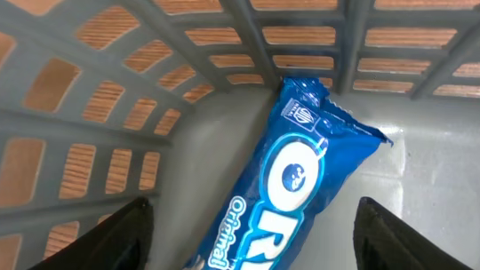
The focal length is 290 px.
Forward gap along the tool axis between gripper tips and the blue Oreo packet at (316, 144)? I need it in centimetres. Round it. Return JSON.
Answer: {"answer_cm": 3}
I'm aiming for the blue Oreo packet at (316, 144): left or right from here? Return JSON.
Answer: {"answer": "right"}
